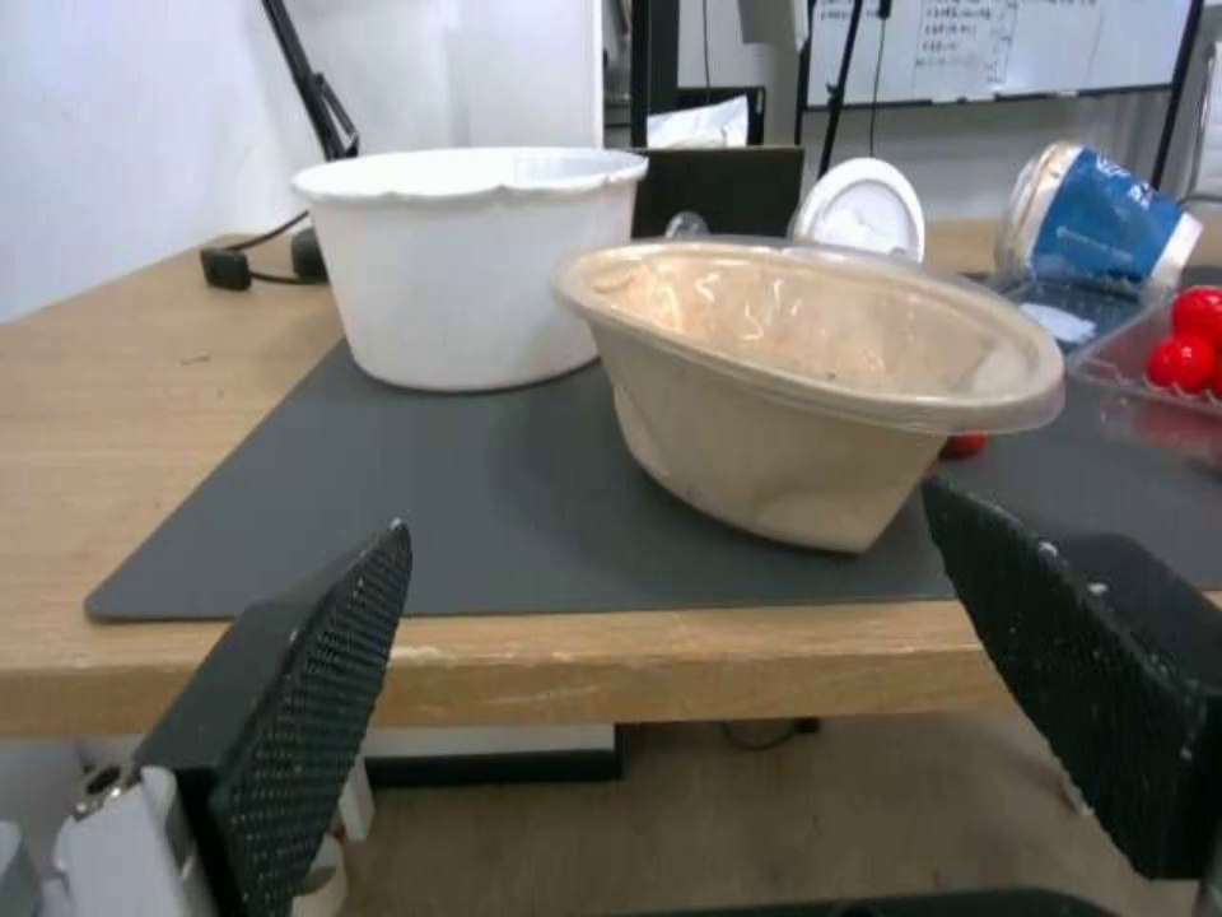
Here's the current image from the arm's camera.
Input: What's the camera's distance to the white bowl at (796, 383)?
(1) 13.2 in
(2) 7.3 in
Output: (2)
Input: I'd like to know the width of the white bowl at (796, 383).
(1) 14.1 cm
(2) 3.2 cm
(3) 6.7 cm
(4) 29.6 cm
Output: (1)
